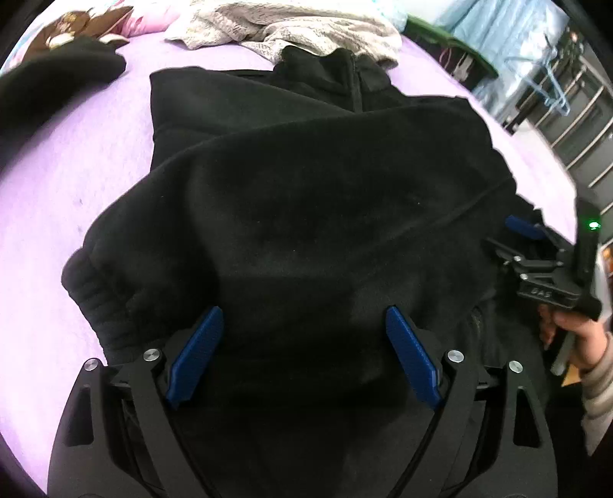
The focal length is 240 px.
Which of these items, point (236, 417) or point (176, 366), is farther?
point (236, 417)

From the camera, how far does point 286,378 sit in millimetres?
103

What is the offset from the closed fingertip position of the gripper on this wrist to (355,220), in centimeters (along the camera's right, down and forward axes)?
(3.3, -5.3, 1.3)

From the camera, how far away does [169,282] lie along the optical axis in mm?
93

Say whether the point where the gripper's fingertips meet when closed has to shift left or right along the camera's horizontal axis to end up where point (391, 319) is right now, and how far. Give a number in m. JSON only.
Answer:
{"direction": "right", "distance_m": 0.044}

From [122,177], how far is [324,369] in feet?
0.681

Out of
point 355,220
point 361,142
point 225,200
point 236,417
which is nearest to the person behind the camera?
point 236,417

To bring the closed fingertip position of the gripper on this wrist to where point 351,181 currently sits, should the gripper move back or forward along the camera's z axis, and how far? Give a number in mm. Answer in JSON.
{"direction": "forward", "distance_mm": 23}

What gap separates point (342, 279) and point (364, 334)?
0.106 ft

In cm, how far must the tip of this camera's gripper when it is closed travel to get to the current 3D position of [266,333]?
2.8

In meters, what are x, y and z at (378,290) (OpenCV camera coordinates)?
(0.043, 0.023, 0.129)

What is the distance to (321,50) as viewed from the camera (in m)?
0.267

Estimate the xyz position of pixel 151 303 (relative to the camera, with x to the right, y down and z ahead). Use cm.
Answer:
(-6.8, 2.4, 8.8)

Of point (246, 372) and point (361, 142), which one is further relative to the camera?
point (361, 142)

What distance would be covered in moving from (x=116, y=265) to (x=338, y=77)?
301 millimetres

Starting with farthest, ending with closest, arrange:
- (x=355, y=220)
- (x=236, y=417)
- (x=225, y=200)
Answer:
1. (x=355, y=220)
2. (x=225, y=200)
3. (x=236, y=417)

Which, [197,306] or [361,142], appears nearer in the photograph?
[197,306]

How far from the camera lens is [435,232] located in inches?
6.36

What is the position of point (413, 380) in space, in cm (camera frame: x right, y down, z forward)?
(4.2, 4.9, 7.2)

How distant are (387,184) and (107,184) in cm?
23.0

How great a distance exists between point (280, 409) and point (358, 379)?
0.043 metres

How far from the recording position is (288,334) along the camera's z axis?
11.2 cm

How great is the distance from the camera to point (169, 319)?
0.302ft

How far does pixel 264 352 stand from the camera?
107mm

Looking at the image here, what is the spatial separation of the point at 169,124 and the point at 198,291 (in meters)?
0.145

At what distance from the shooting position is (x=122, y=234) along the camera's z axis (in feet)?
0.280

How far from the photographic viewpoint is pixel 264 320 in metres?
0.110
